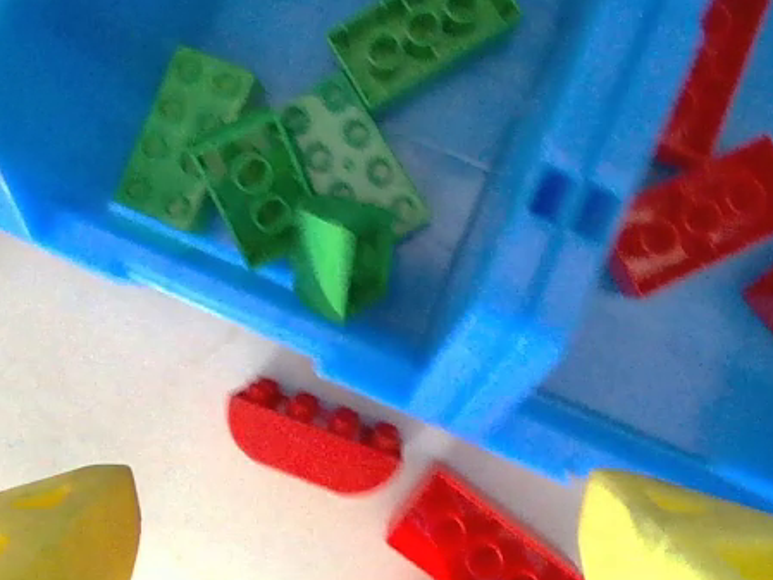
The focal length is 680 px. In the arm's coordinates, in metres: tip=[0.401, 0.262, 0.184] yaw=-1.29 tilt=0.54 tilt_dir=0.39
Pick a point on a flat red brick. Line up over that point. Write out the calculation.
Flat red brick: at (484, 560)
Going straight down, the gripper lands at: (381, 395)
Offset right in the picture ≈ 0.036 m
Offset up in the picture ≈ -0.060 m
Picture right, in the arm's axes = (cos(yaw), sin(yaw)) = (cos(-1.29), sin(-1.29)) = (0.277, -0.961)
Picture up, in the arm's axes = (-sin(yaw), cos(yaw)) = (0.961, 0.277)
Move = offset right * picture right + offset up * picture up = 0.036 * (0.277, -0.961) + (-0.060) * (0.961, 0.277) = (-0.048, -0.051) m
New position = tip + move = (0.401, 0.262) + (-0.048, -0.051) = (0.353, 0.211) m
Distance to move = sqrt((-0.048)^2 + (-0.051)^2) = 0.070 m
Already lined up (within 0.02 m)? 0.070 >= 0.02, so no
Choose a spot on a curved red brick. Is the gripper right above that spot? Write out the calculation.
Curved red brick: at (312, 438)
Going straight down, the gripper lands at: (381, 395)
Offset right in the picture ≈ -0.024 m
Offset up in the picture ≈ -0.017 m
Picture right, in the arm's axes = (cos(yaw), sin(yaw)) = (cos(-1.29), sin(-1.29)) = (0.277, -0.961)
Picture up, in the arm's axes = (-sin(yaw), cos(yaw)) = (0.961, 0.277)
Move = offset right * picture right + offset up * picture up = -0.024 * (0.277, -0.961) + (-0.017) * (0.961, 0.277) = (-0.023, 0.018) m
New position = tip + move = (0.401, 0.262) + (-0.023, 0.018) = (0.378, 0.280) m
Distance to move = sqrt((-0.023)^2 + 0.018^2) = 0.029 m
Lined up (within 0.02 m)? 0.029 >= 0.02, so no
